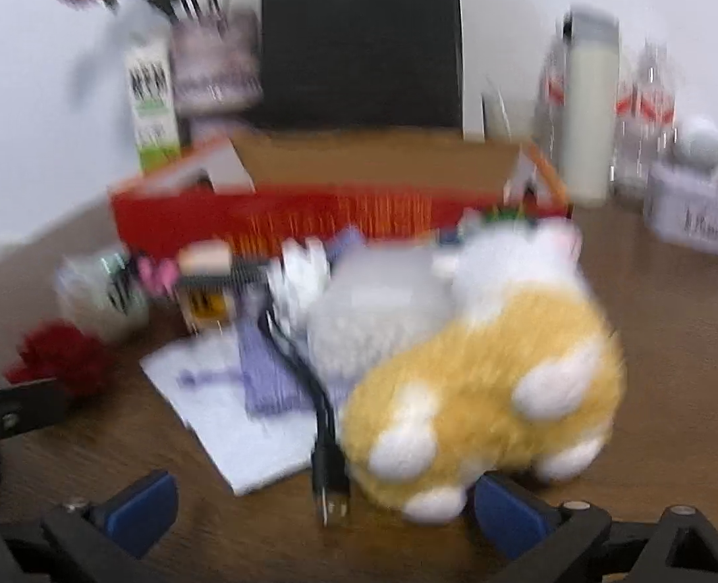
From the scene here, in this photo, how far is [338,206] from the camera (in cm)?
31.2

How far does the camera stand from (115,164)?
815 mm

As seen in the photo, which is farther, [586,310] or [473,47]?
[473,47]

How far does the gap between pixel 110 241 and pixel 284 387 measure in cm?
32.8

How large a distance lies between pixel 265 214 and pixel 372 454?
0.22 meters

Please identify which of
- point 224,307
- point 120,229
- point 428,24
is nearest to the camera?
point 224,307

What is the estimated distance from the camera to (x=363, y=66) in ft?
1.81

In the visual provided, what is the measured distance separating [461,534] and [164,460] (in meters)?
0.13

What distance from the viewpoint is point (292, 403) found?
214mm

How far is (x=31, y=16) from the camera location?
0.70 meters

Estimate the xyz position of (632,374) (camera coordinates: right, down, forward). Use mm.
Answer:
(153, 41, 240)

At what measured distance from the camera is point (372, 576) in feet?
0.47

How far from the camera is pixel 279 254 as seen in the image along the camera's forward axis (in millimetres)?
338

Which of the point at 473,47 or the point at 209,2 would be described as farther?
the point at 473,47

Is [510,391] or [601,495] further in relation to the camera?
[601,495]

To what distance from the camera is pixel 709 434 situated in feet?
0.64

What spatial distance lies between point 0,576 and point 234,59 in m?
0.65

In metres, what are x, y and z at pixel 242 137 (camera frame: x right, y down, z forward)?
(-0.129, -0.179, 0.531)

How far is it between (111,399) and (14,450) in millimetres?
61

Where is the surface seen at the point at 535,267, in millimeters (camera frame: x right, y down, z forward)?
(64, -10, 171)

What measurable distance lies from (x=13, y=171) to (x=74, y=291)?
2.999 feet

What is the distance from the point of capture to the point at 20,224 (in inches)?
37.03

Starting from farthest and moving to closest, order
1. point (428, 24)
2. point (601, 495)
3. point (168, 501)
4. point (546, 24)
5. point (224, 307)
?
point (546, 24) > point (428, 24) > point (224, 307) > point (601, 495) > point (168, 501)
